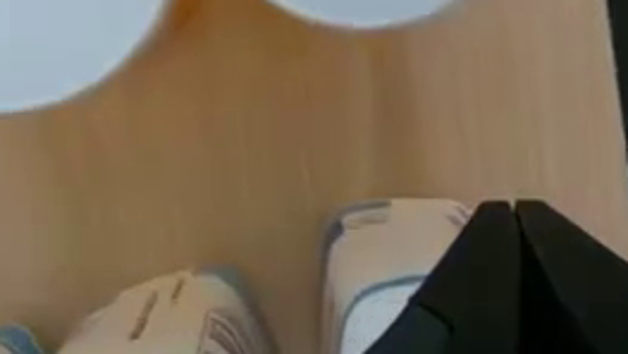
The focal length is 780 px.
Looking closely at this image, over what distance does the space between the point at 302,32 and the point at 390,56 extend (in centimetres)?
1.9

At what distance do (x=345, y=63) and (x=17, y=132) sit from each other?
6.8 centimetres

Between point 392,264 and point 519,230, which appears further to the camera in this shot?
point 392,264

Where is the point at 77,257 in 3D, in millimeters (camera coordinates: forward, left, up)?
(172, 48, -16)

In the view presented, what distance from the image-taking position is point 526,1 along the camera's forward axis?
164mm

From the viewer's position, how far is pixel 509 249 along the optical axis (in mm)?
89

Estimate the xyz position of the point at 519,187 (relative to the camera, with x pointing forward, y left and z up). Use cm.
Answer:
(17.3, -4.7, -0.2)

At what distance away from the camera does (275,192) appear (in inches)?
6.76

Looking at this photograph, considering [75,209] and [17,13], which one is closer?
[17,13]

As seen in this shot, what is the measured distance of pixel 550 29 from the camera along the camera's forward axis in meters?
0.166

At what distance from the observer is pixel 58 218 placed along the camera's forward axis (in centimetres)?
17.1

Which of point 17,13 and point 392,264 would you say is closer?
point 17,13

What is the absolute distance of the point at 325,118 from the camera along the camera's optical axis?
0.169 metres

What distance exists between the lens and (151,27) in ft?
0.321

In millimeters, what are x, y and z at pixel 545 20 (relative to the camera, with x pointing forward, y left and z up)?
(165, -51, 34)

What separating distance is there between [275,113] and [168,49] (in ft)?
0.084

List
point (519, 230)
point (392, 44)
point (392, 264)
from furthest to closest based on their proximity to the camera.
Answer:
point (392, 44)
point (392, 264)
point (519, 230)

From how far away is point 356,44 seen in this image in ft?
0.544

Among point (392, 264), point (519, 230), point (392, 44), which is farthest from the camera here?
point (392, 44)

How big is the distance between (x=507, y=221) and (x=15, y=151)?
4.31 inches

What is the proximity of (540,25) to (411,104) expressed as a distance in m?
0.033

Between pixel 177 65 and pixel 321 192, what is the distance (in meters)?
0.040

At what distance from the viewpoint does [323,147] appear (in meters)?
0.170
